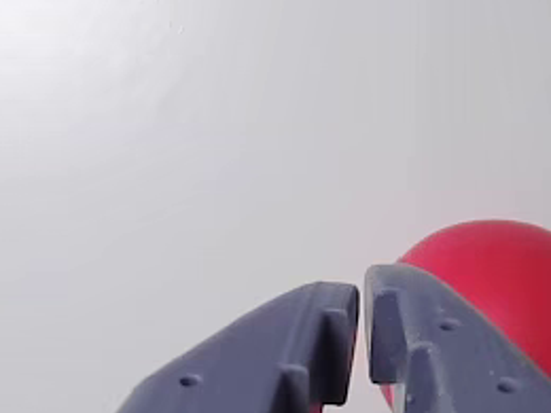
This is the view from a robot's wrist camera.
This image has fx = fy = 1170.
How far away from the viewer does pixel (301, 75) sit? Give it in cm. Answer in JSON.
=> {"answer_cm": 30.4}
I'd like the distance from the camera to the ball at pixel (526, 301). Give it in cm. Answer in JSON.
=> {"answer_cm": 25.6}
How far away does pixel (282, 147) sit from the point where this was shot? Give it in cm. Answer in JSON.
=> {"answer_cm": 30.4}
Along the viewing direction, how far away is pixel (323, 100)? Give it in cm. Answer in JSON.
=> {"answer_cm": 30.4}
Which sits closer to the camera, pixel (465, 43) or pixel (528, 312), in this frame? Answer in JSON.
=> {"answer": "pixel (528, 312)"}
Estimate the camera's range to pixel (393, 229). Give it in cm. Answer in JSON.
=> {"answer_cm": 30.4}
